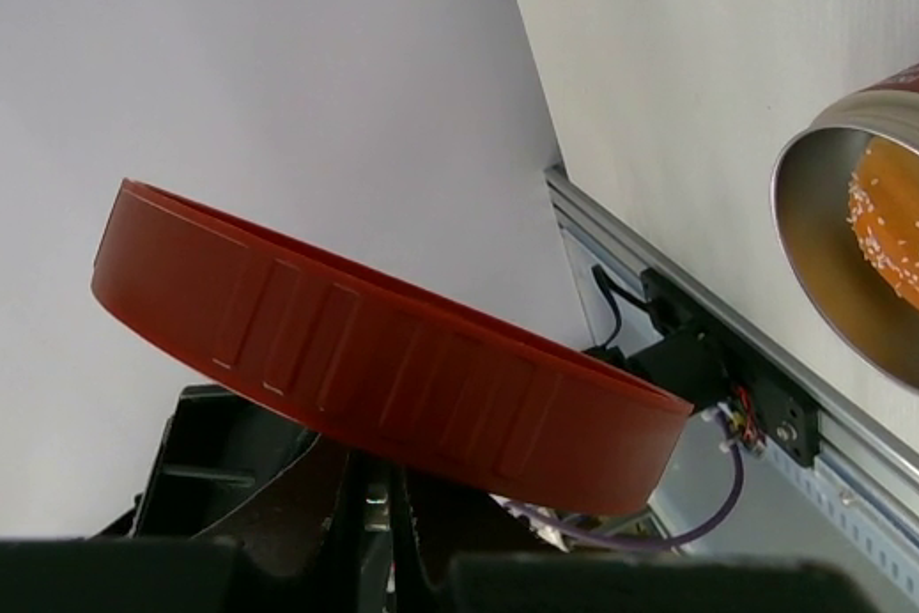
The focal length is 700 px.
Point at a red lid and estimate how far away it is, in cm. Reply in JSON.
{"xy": [399, 371], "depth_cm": 8.5}
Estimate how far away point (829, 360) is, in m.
0.407
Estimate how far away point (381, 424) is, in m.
0.086
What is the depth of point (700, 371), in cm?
51.6
